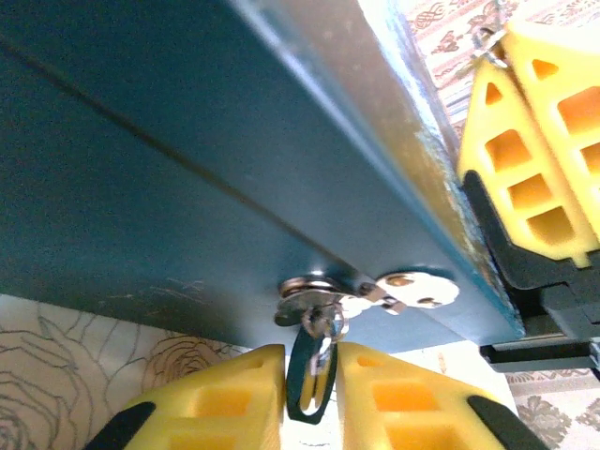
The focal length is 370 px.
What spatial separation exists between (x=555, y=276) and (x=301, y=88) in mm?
99

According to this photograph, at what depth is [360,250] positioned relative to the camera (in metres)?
0.062

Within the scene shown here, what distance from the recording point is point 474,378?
0.363 metres

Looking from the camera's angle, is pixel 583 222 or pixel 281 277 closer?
pixel 281 277

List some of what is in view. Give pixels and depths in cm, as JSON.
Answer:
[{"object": "small dark padlock", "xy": [307, 384], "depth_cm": 8.2}, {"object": "silver hasp", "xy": [403, 289], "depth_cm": 7.2}]

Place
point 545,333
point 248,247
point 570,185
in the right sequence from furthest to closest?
point 545,333 > point 570,185 > point 248,247

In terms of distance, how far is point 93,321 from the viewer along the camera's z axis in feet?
0.264

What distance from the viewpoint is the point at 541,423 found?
0.520 m

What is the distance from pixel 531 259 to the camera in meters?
0.103

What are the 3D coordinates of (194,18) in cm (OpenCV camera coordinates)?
(-0.9, -1.7, 3.0)

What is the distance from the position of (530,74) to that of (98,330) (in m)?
0.119

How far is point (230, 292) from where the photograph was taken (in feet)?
0.250

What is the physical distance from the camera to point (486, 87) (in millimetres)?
99

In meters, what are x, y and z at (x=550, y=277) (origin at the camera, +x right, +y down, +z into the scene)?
(0.069, 0.014, 0.101)

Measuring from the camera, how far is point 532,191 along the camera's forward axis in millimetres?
100

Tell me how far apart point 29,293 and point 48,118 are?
0.049 meters

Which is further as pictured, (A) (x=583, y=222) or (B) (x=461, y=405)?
(A) (x=583, y=222)

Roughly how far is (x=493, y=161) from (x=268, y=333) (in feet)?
0.266
